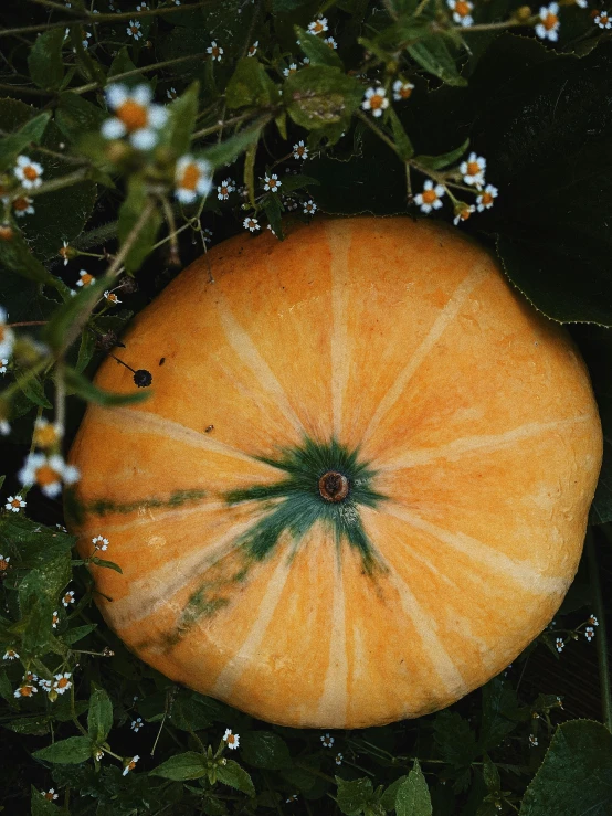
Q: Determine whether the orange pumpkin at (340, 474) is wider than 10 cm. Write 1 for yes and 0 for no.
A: 1
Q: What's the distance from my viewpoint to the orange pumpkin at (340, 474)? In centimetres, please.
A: About 56.9 cm.
